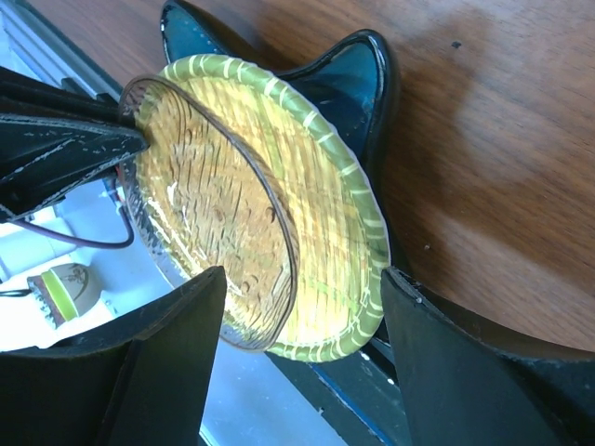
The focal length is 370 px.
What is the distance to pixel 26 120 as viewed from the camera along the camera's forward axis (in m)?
0.167

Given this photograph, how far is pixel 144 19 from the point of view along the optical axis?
27.9 centimetres

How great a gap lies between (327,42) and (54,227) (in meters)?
0.750

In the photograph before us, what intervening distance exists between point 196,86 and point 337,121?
2.71 inches

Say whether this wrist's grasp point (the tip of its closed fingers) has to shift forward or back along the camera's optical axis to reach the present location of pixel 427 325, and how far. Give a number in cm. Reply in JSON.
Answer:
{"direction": "back", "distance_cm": 5.8}

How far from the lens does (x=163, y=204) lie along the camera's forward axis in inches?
9.36

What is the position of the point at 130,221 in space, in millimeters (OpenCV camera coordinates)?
(-222, -9, 464)

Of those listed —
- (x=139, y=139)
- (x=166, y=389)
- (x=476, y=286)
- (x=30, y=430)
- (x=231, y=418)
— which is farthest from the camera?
(x=231, y=418)

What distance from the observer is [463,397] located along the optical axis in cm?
7.1

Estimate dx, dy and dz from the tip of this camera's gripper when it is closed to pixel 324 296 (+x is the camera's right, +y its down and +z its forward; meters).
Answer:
(0.012, 0.017, 0.037)

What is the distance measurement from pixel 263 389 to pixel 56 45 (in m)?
0.459

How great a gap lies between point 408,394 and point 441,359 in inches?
1.33

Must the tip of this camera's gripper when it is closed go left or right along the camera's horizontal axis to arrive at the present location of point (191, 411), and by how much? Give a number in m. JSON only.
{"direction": "left", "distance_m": 0.031}

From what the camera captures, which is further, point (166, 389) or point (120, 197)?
point (120, 197)

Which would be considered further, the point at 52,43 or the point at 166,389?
the point at 52,43

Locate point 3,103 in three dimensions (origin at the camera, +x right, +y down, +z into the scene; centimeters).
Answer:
(-14.0, -5.8, 16.8)

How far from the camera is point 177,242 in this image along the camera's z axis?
0.250m

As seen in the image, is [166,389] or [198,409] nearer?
[166,389]

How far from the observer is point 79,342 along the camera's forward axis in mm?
72

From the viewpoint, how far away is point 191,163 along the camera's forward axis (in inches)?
8.03

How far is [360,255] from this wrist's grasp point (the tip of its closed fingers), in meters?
0.026

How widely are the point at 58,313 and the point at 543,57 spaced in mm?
815

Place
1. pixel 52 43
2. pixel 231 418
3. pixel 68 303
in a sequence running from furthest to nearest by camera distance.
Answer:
pixel 68 303 > pixel 231 418 > pixel 52 43

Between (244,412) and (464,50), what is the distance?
0.478 meters

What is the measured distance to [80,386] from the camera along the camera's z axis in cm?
5.4

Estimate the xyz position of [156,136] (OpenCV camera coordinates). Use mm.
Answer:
(-85, -53, 208)

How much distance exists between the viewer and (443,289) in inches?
7.63
